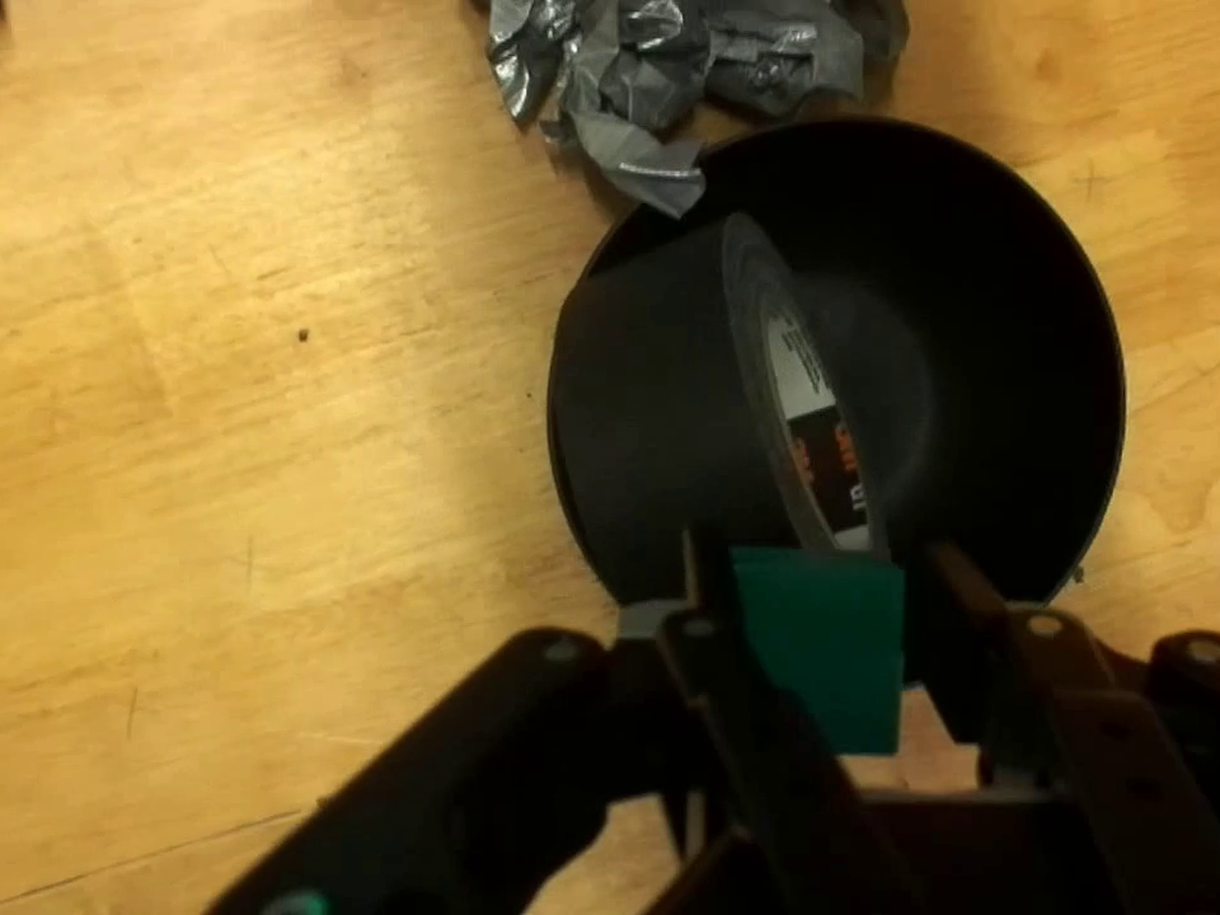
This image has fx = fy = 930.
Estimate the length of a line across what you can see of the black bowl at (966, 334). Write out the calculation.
Physical span ~ 16.0 cm
Opposite edges: (717, 148), (1106, 505)
Apparent span = sqrt((1106 - 717)**2 + (505 - 148)**2) = 528 px
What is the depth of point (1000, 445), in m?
0.325
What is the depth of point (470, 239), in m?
0.335
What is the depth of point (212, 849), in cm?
34.2
